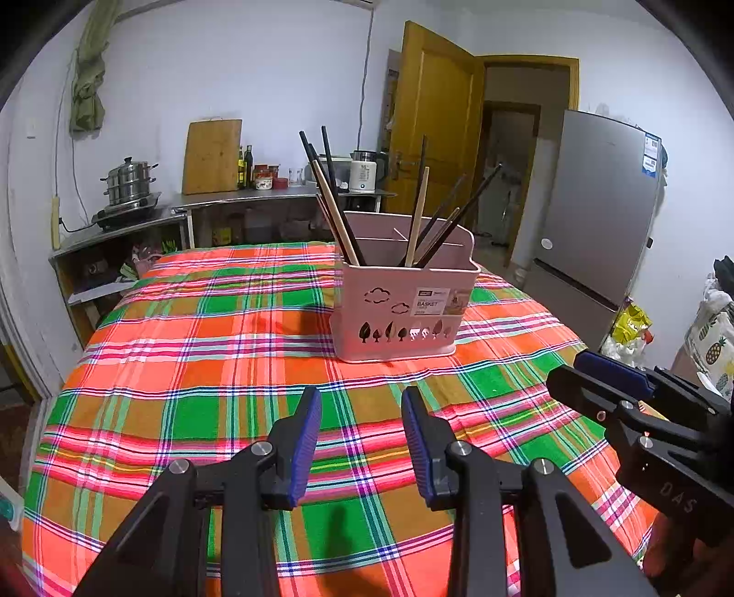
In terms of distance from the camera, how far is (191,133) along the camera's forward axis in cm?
108.4

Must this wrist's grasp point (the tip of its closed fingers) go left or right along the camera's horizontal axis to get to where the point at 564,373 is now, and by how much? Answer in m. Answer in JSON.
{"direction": "right", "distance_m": 0.103}

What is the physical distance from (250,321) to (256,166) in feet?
4.87

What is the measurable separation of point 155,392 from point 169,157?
158.7 cm

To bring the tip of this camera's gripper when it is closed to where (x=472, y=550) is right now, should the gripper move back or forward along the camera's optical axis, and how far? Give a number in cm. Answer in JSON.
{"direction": "back", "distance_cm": 8.9}

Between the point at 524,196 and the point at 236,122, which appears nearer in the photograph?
the point at 236,122

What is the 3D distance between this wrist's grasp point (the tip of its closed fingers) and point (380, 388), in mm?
147

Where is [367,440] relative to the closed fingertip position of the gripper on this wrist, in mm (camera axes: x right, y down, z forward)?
(3, 64, 90)

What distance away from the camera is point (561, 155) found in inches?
33.58

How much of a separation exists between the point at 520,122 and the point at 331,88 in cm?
249.3

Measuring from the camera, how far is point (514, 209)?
11.293 feet

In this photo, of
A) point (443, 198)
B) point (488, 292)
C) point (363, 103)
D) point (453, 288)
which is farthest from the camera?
point (443, 198)

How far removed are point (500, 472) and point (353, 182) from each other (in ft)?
5.10

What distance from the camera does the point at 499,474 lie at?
0.07 meters

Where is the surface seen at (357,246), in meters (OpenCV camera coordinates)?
(-0.006, -0.071, 0.262)

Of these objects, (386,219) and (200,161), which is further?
(200,161)

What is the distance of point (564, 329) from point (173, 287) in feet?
2.16

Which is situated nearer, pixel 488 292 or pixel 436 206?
pixel 488 292

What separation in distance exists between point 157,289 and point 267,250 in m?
0.27

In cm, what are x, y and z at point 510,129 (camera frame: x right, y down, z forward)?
(182.9, -239.2, 255.5)

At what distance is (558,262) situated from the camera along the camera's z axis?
3.381ft

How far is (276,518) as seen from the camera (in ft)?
0.50

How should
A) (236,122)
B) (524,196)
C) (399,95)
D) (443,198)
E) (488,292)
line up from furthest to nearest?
1. (524,196)
2. (443,198)
3. (399,95)
4. (236,122)
5. (488,292)

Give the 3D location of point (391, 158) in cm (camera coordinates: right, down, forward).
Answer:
(16.5, -97.9, 149.4)

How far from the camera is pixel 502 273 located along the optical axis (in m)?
2.75

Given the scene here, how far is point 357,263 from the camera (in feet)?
0.83

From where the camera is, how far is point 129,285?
0.95 m
